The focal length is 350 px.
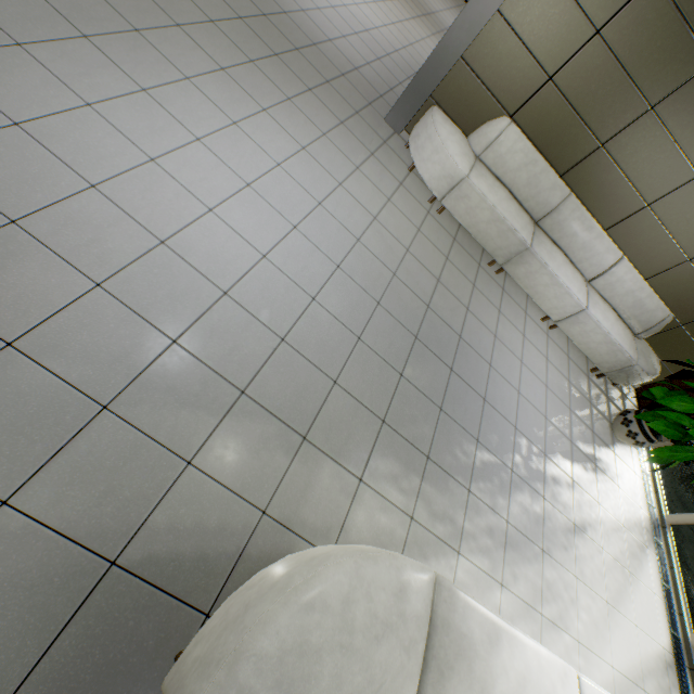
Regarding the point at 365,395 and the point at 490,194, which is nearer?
the point at 365,395

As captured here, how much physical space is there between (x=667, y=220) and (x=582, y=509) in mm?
3752

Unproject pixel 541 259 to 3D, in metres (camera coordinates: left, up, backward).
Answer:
(-2.52, 1.13, -4.50)

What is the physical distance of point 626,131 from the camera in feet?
13.1

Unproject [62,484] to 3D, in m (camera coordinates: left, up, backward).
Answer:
(1.27, -0.61, -1.54)

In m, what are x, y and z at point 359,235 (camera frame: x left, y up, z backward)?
(-0.13, 1.12, -3.48)

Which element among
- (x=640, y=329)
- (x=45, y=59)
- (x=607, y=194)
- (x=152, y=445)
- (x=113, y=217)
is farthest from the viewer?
(x=640, y=329)

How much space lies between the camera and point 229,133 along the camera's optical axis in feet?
9.91

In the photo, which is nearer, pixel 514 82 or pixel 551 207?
pixel 514 82

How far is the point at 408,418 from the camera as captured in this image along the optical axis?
2.87 metres

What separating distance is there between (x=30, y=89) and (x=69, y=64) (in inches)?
16.3

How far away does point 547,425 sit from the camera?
4.05 metres

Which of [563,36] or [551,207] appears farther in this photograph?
[551,207]

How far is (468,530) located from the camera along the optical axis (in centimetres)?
275

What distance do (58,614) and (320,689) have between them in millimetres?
1081

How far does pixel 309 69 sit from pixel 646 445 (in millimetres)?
6538

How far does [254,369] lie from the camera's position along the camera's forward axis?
7.47ft

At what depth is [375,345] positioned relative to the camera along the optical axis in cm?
299

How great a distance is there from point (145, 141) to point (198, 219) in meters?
0.69

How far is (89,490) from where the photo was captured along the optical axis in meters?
1.58

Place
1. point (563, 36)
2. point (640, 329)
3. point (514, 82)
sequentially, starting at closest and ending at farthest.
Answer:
point (563, 36) < point (514, 82) < point (640, 329)

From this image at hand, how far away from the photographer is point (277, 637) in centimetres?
124

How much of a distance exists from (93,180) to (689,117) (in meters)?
5.69
